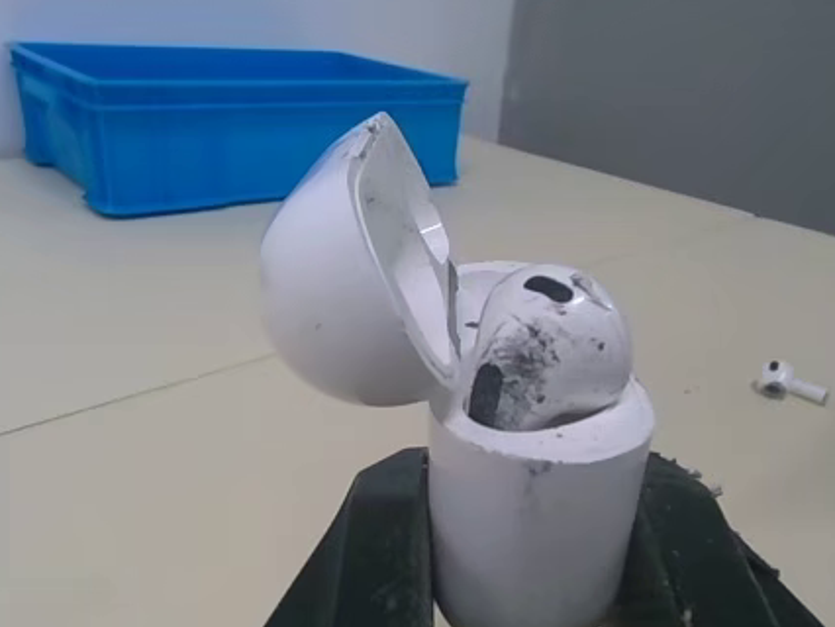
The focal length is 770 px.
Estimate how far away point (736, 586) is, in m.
0.064
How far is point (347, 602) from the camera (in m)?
0.062
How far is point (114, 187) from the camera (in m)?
0.456
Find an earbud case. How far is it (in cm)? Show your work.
Position in the image: (540, 508)
Edges: (274, 216), (618, 581)
Size in pixels = √((618 - 274)² + (581 - 216)²) = 502 px
Actual size ≈ 4.6 cm
Depth = focal length × actual size / size in pixels = 770 × 4.6 / 502 = 7.1 cm
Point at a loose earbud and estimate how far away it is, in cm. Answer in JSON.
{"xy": [790, 385], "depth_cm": 34.0}
